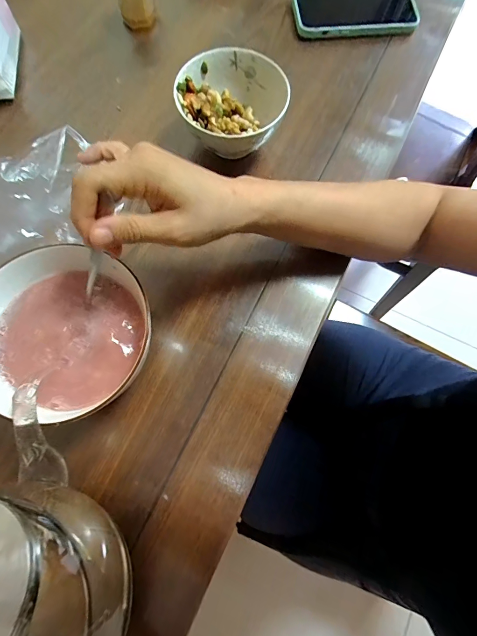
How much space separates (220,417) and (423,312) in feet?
3.505

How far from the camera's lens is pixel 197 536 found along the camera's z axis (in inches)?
10.92

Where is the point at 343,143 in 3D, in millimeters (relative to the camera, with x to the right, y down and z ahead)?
(124, -207, 389)

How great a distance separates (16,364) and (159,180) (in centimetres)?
18.9

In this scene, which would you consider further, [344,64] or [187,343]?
[344,64]

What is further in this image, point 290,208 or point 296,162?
point 296,162

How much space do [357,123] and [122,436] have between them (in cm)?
43.8

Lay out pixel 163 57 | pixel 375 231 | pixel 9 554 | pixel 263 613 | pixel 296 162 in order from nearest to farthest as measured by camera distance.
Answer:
pixel 9 554
pixel 375 231
pixel 296 162
pixel 163 57
pixel 263 613

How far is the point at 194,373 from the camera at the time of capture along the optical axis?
31.3cm

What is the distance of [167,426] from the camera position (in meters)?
0.298

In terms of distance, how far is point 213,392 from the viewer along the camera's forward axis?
30.9 centimetres

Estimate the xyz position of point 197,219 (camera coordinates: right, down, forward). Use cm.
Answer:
(-2.7, -6.5, 21.7)

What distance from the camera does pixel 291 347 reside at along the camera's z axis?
31.6 cm

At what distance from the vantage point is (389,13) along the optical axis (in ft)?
1.597

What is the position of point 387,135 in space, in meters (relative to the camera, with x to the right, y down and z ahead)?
(0.188, -0.230, 0.415)

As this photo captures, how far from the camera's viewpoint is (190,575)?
0.271 m

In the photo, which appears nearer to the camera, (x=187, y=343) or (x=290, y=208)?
(x=290, y=208)

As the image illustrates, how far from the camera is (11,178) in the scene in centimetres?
28.8

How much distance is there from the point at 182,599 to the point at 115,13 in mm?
692

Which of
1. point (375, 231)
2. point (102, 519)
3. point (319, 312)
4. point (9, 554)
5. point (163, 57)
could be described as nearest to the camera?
point (9, 554)

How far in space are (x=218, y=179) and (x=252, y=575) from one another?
1.142m

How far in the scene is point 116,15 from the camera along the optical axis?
457mm

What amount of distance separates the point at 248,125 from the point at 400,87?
220mm
